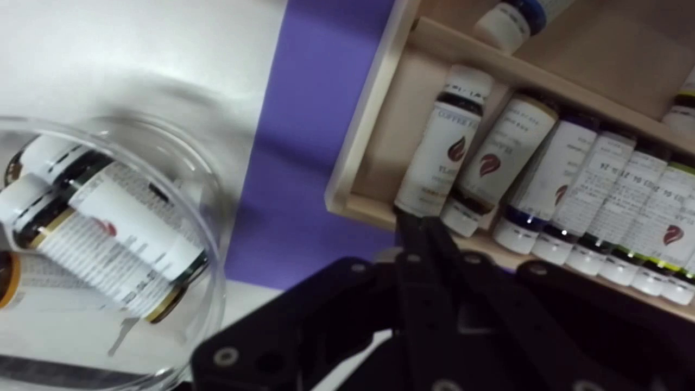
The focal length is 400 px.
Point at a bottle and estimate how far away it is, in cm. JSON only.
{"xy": [457, 113], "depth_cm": 19.3}
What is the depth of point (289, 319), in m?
0.097
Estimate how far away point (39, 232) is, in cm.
15.6
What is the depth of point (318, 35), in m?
0.190
